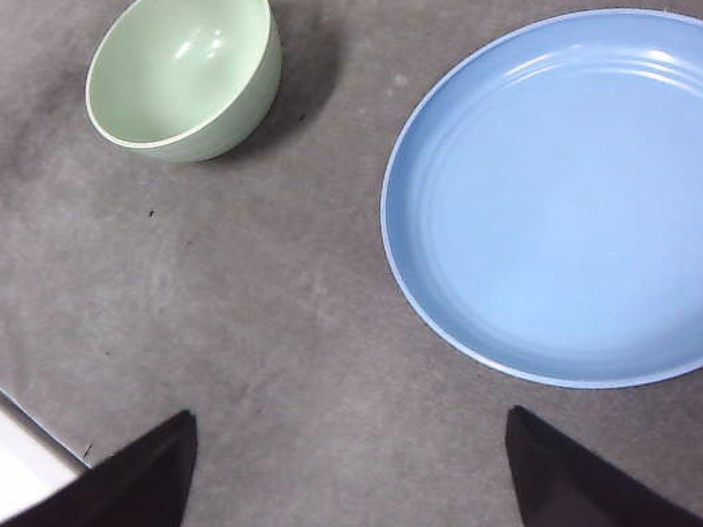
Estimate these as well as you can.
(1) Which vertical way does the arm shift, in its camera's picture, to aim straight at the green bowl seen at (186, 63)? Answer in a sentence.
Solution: It's up.
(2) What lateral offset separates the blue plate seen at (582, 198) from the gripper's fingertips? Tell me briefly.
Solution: Roughly 0.119 metres right.
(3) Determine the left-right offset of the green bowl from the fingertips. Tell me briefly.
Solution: 0.121 metres left or so.
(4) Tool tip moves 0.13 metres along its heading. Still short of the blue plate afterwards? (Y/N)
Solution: Y.
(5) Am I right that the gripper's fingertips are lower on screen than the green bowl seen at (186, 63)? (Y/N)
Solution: Y.
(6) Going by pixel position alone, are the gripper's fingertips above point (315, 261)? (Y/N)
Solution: N.
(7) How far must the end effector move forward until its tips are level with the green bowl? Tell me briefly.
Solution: About 0.370 metres, forward only.
